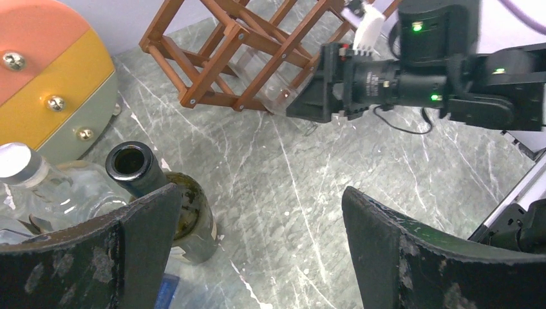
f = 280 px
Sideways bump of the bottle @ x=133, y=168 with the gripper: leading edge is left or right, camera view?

left

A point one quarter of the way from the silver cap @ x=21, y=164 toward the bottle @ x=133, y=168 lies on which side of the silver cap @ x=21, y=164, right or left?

right

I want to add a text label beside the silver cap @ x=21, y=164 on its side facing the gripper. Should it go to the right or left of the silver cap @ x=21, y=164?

right

